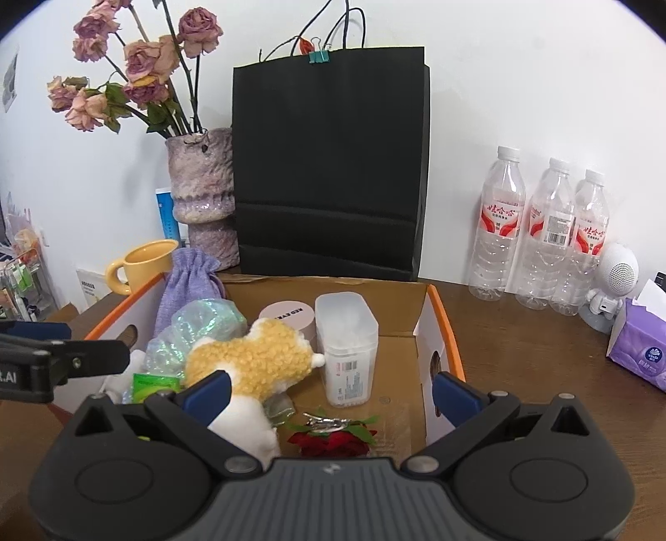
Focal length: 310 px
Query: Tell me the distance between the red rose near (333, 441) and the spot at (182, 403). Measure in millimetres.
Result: Approx. 129 millimeters
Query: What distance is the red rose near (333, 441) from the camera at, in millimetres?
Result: Approx. 192 millimeters
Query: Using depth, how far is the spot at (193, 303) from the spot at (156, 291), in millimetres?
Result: Approx. 94 millimeters
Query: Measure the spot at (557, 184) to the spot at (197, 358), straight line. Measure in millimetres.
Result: Approx. 473 millimeters
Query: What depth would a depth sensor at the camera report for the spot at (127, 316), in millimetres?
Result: Approx. 288 millimeters
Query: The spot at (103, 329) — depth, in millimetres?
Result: Approx. 250 millimeters
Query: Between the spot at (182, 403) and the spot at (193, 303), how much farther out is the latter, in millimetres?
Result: Approx. 199 millimeters
